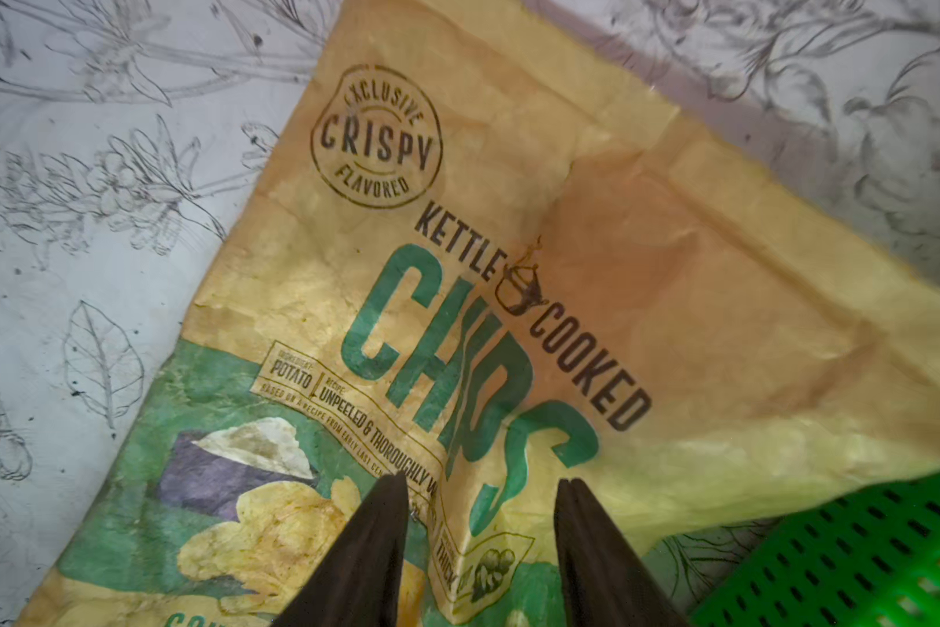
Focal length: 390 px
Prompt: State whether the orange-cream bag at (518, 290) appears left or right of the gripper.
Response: right

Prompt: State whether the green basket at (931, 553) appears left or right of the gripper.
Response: right

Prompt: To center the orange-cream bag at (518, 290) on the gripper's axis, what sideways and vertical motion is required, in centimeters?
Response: 1.1 cm right, 2.7 cm up

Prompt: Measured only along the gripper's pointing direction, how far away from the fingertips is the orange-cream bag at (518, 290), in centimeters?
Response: 5.0 cm

